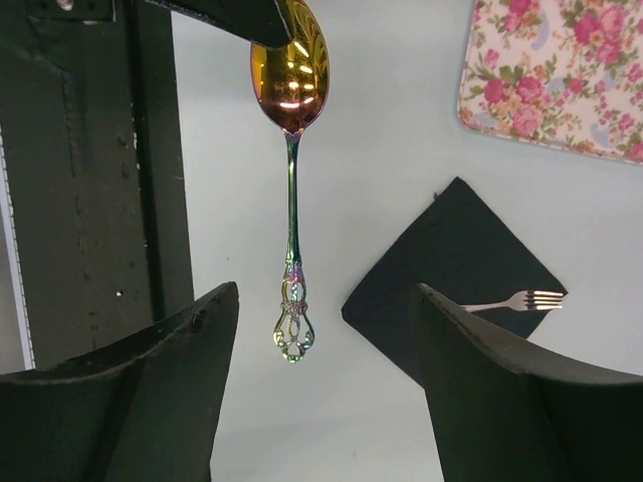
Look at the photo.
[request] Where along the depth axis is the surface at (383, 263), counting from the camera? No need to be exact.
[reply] approximately 43 cm
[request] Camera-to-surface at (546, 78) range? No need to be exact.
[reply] approximately 42 cm
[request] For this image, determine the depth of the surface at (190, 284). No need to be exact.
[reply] approximately 41 cm
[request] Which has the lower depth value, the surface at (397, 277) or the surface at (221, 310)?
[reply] the surface at (221, 310)
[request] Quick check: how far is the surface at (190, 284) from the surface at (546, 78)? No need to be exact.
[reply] approximately 44 cm
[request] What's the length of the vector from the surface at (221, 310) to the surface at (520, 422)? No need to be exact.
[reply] approximately 9 cm
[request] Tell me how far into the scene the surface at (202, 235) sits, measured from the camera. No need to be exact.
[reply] approximately 40 cm
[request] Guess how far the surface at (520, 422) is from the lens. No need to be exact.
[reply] approximately 6 cm
